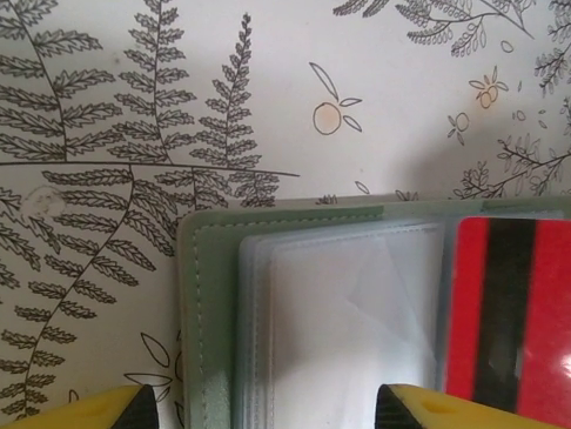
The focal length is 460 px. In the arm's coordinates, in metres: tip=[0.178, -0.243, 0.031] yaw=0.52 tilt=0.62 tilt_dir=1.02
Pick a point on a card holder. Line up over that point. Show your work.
Card holder: pixel (220, 344)
Where the gripper would land: (229, 375)
Error right in the image ≈ -0.001 m
Error up in the image ≈ 0.008 m
Image right, in the arm's axes = (cos(yaw), sin(yaw)) = (cos(0.52), sin(0.52)) = (0.868, 0.497)
Image up, in the arm's axes = (-sin(yaw), cos(yaw)) = (-0.497, 0.868)
Move = error right × image right + error up × image up = -0.001 × (0.868, 0.497) + 0.008 × (-0.497, 0.868) = (-0.005, 0.006) m
New position = tip + move = (0.178, -0.243) + (-0.005, 0.006) = (0.173, -0.237) m
Distance to move = √((-0.005)² + 0.006²) = 0.008 m
Lined up before the move (within 0.02 m)? 0.008 < 0.02, so yes
